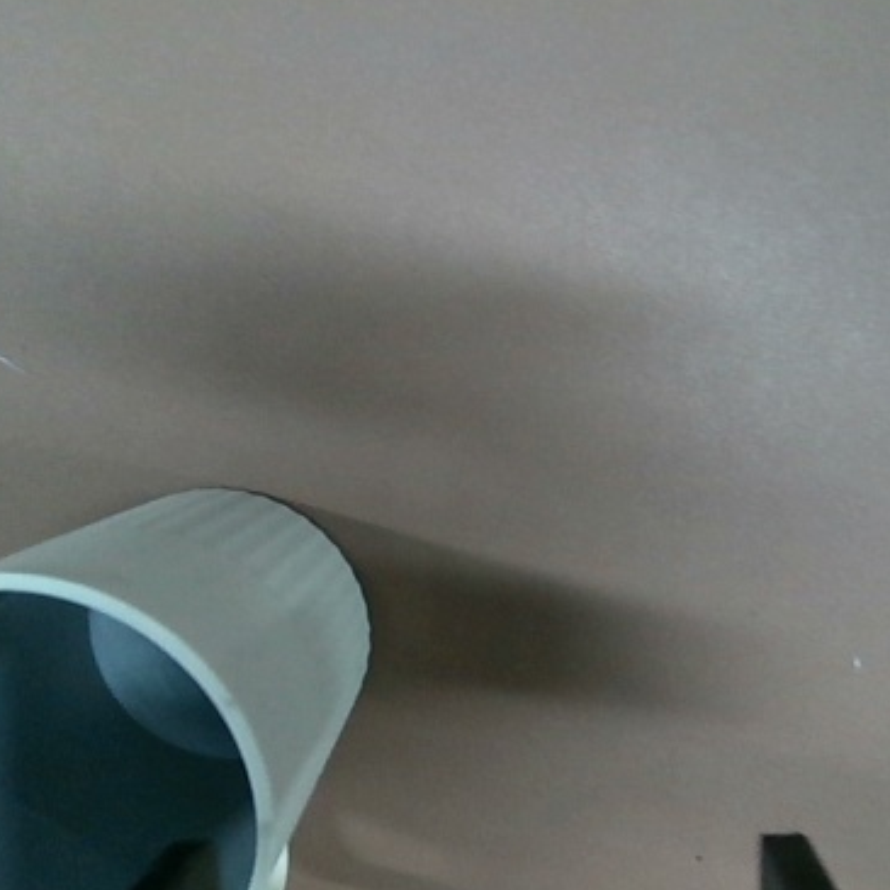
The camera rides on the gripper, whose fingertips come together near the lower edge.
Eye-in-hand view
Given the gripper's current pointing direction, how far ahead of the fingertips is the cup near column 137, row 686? ~8.6 cm
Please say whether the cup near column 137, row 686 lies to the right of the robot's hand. no
